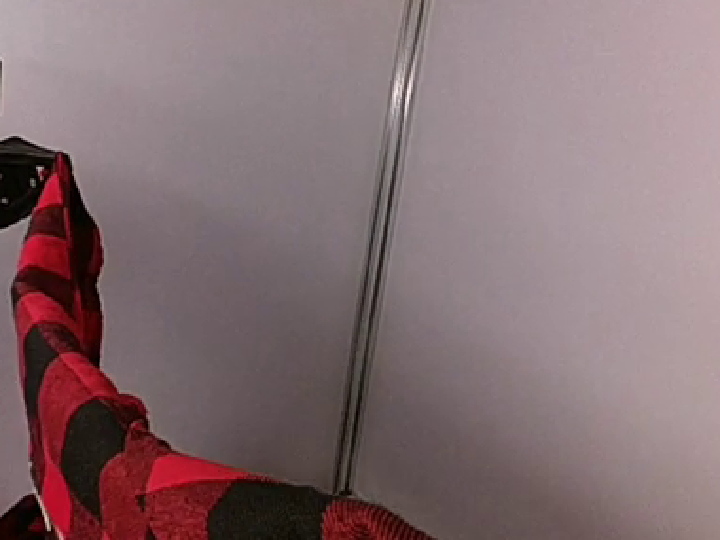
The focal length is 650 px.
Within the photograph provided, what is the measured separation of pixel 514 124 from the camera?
0.851 meters

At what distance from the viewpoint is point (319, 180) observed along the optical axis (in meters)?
1.021

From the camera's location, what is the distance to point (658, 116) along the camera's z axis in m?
0.659

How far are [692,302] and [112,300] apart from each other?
758mm

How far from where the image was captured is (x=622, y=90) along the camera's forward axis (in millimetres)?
700

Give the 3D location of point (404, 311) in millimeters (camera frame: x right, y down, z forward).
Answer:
(73, 69, 1062)

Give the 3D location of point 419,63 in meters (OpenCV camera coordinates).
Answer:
(0.096, -0.339, 1.021)

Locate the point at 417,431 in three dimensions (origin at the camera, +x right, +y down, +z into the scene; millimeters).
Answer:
(92, 263, 1033)

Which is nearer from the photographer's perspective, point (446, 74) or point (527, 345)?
point (527, 345)

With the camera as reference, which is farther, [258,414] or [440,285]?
[258,414]

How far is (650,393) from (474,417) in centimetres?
30.6

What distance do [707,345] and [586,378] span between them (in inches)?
6.83

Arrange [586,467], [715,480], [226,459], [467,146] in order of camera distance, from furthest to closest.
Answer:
[226,459]
[467,146]
[586,467]
[715,480]

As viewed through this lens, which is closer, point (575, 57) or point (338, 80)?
point (575, 57)

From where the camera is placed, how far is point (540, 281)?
818mm

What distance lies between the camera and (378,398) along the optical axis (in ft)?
3.702

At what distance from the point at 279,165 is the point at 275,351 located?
1.008 feet

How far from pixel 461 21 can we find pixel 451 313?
0.448 metres

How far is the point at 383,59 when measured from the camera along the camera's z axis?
1017 mm

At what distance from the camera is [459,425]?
94.6 centimetres

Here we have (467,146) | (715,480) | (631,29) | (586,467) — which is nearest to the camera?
(715,480)

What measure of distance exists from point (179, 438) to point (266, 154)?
476 mm

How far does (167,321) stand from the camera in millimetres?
942
